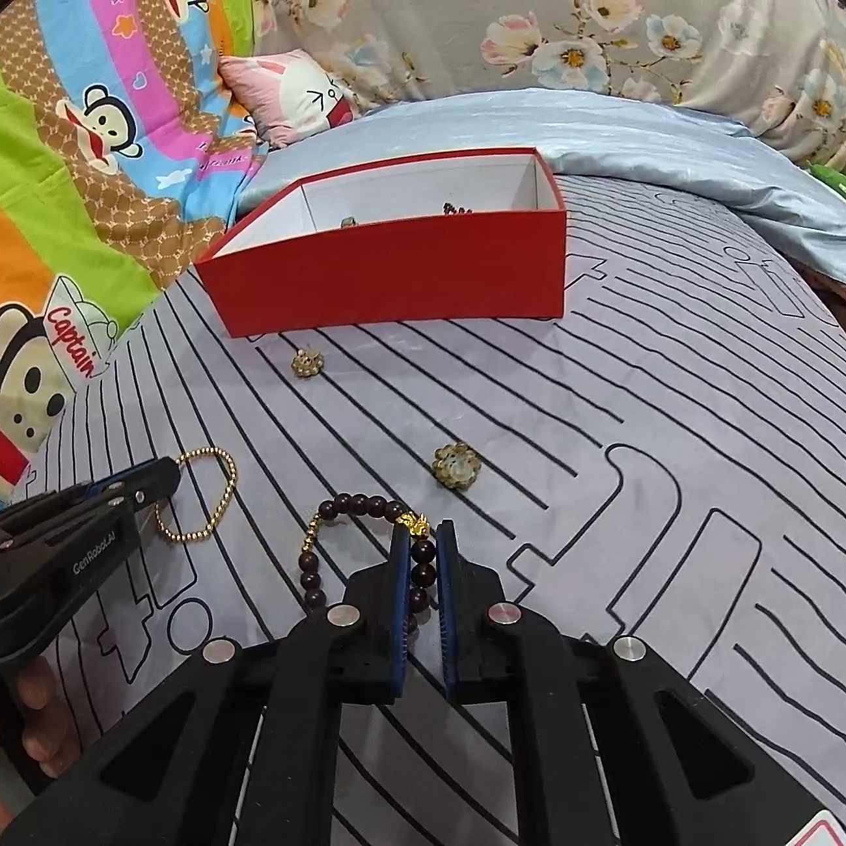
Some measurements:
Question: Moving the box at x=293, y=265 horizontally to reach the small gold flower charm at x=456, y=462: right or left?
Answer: right

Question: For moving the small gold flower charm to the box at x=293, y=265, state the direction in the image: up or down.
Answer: up

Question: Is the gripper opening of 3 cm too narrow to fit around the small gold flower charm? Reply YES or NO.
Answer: NO.

